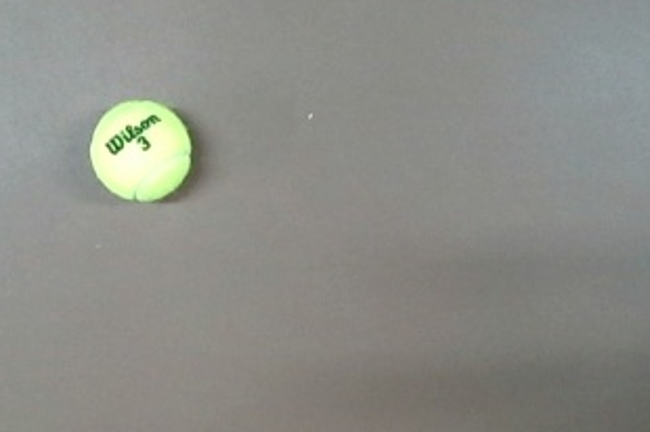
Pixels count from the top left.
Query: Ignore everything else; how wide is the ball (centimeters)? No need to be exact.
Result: About 7 centimeters, judging by the image.
